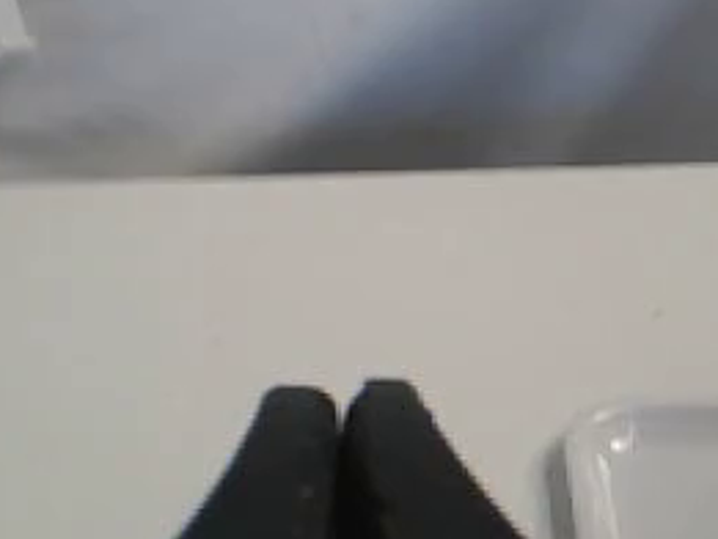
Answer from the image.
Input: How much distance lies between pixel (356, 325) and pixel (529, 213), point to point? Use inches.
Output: 5.0
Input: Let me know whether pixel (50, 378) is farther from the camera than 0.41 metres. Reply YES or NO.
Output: YES
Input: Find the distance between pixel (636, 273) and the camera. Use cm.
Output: 61.8
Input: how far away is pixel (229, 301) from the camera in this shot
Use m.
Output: 0.614
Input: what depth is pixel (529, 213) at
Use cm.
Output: 67.0
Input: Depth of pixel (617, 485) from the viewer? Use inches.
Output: 19.3
